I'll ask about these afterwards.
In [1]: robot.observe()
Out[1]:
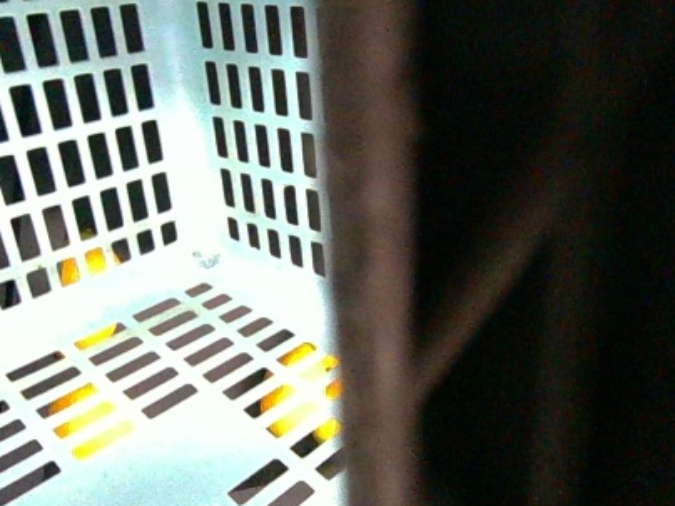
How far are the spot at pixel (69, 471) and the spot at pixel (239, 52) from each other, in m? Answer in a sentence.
The 3D distance between the spot at pixel (69, 471) and the spot at pixel (239, 52) comes to 0.180 m.
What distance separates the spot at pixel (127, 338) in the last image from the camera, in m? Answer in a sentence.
The image puts the spot at pixel (127, 338) in the last image at a depth of 0.323 m.
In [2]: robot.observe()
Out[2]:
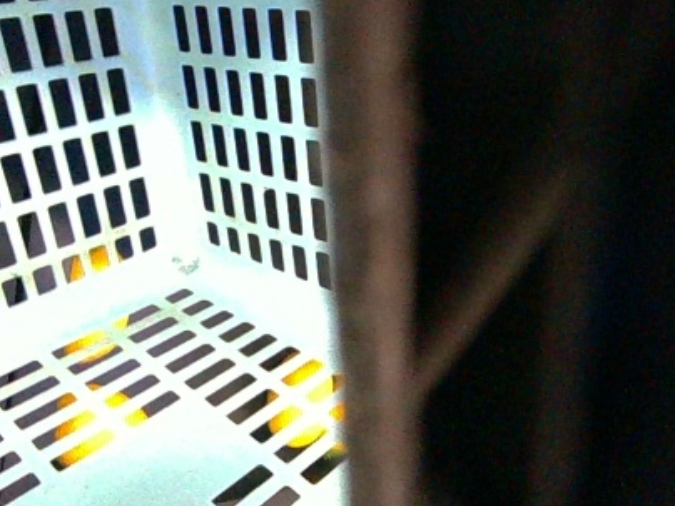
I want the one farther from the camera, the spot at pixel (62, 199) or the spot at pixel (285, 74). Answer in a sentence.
Of the two, the spot at pixel (62, 199) and the spot at pixel (285, 74), the farther is the spot at pixel (62, 199).
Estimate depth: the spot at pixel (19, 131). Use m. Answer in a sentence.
Relative to the camera, the spot at pixel (19, 131) sits at a depth of 0.296 m.
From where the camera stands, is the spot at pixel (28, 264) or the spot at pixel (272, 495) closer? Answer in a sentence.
Out of the spot at pixel (28, 264) and the spot at pixel (272, 495), closest to the camera is the spot at pixel (272, 495).
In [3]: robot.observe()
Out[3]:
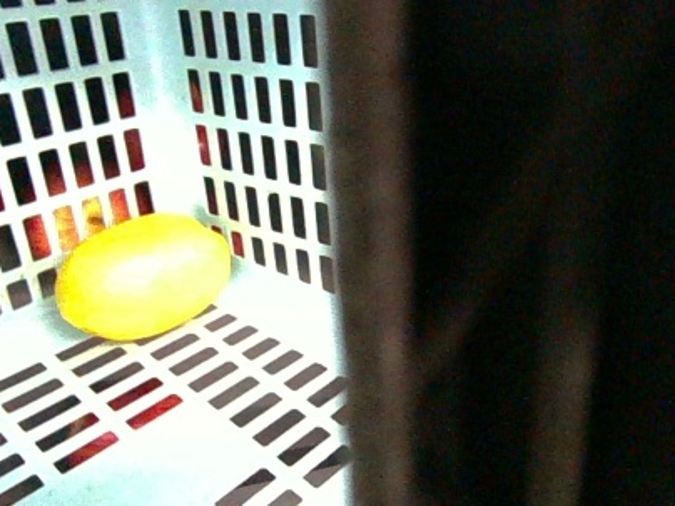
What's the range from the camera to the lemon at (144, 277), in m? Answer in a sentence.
Seen from the camera, the lemon at (144, 277) lies at a depth of 0.325 m.
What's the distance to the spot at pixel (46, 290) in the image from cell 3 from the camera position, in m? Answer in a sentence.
The spot at pixel (46, 290) in the image from cell 3 has a depth from the camera of 0.333 m.
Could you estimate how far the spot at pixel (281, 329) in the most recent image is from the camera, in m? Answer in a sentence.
The spot at pixel (281, 329) in the most recent image appears at a camera distance of 0.327 m.
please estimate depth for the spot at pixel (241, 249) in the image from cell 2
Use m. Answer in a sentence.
The image puts the spot at pixel (241, 249) in the image from cell 2 at a depth of 0.329 m.
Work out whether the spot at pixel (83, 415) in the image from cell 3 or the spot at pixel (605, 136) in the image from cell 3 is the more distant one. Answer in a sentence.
Measured from the camera, the farther of the spot at pixel (83, 415) in the image from cell 3 and the spot at pixel (605, 136) in the image from cell 3 is the spot at pixel (83, 415) in the image from cell 3.
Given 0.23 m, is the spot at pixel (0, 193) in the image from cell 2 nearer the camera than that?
No
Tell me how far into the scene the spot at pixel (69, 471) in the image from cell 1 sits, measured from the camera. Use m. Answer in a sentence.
Measured from the camera, the spot at pixel (69, 471) in the image from cell 1 is 0.263 m away.
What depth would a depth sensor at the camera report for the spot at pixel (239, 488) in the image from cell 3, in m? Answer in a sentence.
Along the camera's viewing axis, the spot at pixel (239, 488) in the image from cell 3 is 0.252 m out.
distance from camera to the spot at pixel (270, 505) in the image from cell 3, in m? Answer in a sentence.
The image puts the spot at pixel (270, 505) in the image from cell 3 at a depth of 0.243 m.
